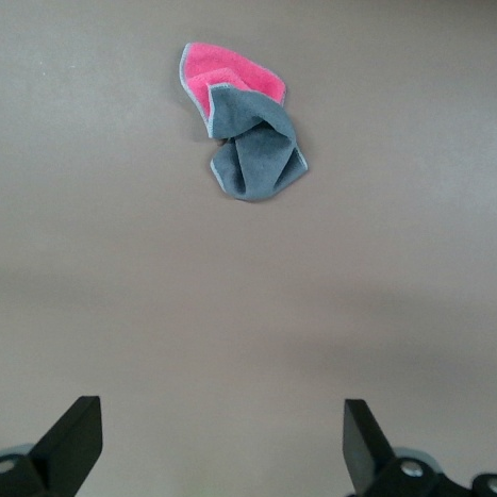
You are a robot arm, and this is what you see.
1. tcp to the towel near column 237, row 95 along the approach axis, how far
a: 0.678m
b: 0.325m
b
